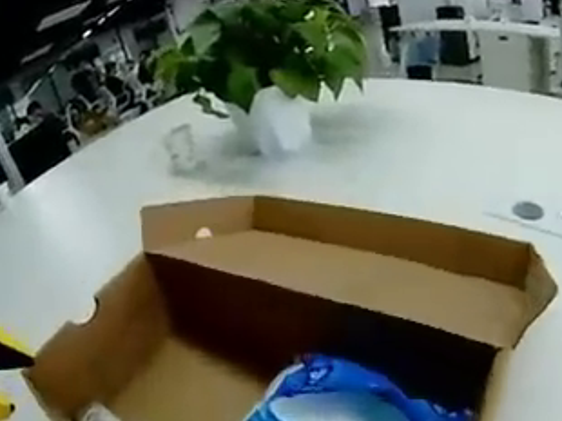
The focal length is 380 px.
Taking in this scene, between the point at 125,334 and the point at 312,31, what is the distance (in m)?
0.489

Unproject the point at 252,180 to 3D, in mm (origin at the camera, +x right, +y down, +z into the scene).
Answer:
(-45, -49, 621)

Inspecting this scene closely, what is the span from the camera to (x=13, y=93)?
470.8cm

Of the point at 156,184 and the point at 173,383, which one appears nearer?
the point at 173,383

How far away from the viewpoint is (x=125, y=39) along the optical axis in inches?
215.89

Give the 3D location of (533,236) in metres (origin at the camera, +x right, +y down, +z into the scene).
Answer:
(0.264, 0.016, 0.341)

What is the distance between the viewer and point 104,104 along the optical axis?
18.146 ft

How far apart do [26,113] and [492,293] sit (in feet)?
18.464

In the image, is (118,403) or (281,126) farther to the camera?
(281,126)

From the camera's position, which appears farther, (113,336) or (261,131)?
(261,131)

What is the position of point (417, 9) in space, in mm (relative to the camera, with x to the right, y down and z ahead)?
(1805, -2891, 4611)

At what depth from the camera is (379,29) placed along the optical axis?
5081 mm

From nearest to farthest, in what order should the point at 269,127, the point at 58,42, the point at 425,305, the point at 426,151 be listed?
the point at 425,305 < the point at 426,151 < the point at 269,127 < the point at 58,42

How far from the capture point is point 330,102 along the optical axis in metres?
0.954

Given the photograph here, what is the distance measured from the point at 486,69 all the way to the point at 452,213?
286.8 centimetres

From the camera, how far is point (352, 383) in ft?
0.618

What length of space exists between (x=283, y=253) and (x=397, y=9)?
560.4 cm

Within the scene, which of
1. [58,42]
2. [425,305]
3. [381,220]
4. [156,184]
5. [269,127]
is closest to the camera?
[425,305]

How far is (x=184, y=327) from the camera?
34.8 centimetres

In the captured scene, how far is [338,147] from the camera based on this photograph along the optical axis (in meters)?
0.656

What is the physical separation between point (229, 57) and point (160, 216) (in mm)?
330

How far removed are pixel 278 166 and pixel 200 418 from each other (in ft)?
1.500

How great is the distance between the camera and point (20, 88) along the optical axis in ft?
15.697
